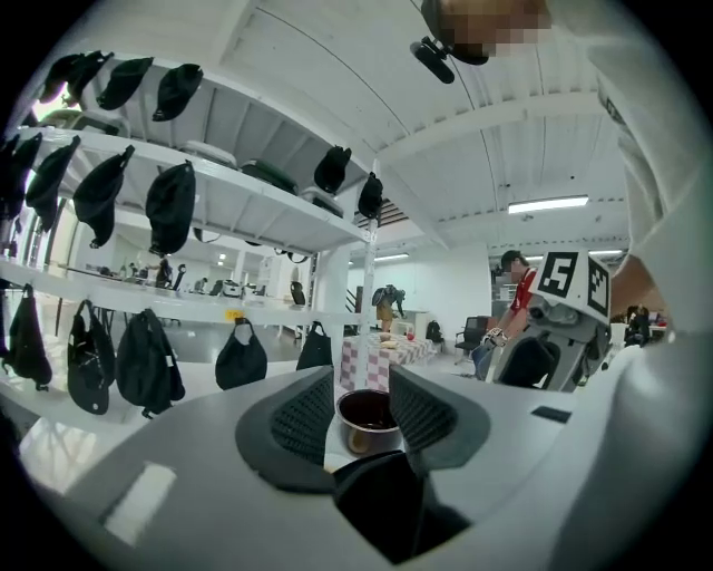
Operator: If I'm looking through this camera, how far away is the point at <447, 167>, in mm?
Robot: 1846 mm.
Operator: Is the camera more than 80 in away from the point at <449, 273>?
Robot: Yes.
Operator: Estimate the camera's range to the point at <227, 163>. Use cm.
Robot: 54.1 cm.
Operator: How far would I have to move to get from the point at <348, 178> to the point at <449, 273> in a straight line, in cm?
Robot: 392.4 cm.
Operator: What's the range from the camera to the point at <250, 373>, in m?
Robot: 0.378 m.
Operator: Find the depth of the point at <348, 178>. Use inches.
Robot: 38.9 in.
